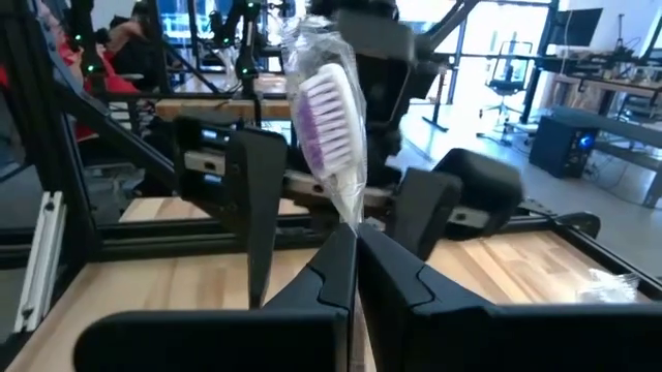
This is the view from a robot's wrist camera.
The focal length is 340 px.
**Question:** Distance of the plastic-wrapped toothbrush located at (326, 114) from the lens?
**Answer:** It's about 0.4 ft away.

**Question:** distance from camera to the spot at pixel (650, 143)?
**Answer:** 8.3 ft from the camera.

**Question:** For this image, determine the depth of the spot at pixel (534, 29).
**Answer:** I'd estimate 13.0 ft.

